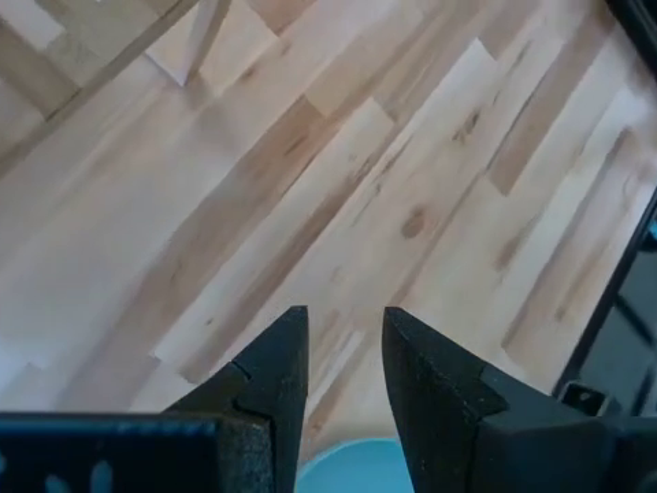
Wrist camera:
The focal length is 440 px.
Is the separation between pixel (x=80, y=392) and the camera under 700 mm?
(A) No
(B) Yes
Answer: (B) Yes
Judge whether pixel (x=531, y=40) lies more than 1000 mm away from the camera.
(A) Yes
(B) No
Answer: (B) No
Which object lies further away from the lens, pixel (x=59, y=170) or pixel (x=28, y=143)?
(A) pixel (x=28, y=143)
(B) pixel (x=59, y=170)
Answer: (B) pixel (x=59, y=170)
What's the depth to pixel (x=252, y=410)?
(A) 40 mm
(B) 58 mm
Answer: (B) 58 mm
